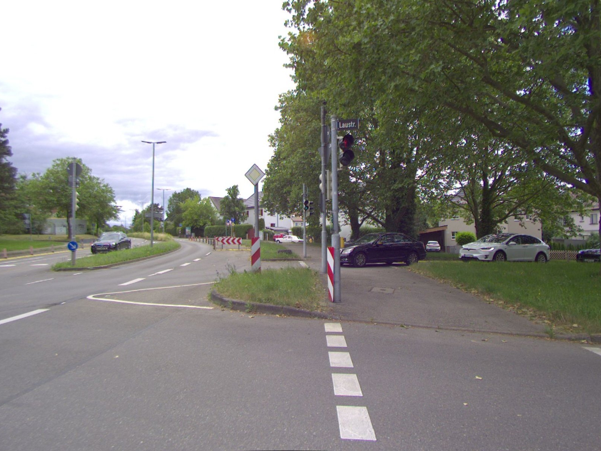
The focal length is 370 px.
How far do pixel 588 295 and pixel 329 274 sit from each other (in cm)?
500

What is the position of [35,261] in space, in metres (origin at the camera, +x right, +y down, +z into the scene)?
(-13.83, 1.77, 18.83)

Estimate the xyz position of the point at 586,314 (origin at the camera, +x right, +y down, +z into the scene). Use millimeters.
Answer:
(4435, 1328, 5887)

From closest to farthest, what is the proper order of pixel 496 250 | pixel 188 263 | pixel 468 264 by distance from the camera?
pixel 468 264 → pixel 188 263 → pixel 496 250

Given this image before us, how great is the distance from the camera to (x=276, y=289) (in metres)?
7.01

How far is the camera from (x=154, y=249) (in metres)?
25.1

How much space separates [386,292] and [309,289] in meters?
1.74

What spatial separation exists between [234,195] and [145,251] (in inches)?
2009

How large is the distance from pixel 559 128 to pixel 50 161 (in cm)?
7029

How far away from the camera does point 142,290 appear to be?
28.8 feet

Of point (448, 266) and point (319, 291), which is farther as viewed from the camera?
point (448, 266)

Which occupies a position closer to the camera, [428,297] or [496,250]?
[428,297]

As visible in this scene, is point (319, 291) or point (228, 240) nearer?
point (319, 291)

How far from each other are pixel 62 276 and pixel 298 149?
15790 mm

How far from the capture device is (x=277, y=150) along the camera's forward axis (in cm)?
3516

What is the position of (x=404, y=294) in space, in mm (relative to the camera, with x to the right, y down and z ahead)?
(2149, 1374, 7735)

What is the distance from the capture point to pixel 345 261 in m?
16.0

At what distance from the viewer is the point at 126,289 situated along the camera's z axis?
9.11 m

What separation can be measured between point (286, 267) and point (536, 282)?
625 cm

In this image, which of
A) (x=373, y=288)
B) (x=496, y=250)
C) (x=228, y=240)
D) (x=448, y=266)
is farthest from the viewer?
(x=228, y=240)

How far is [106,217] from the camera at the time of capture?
258 feet

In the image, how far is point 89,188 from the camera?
62912 millimetres

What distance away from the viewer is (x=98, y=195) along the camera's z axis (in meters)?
59.9
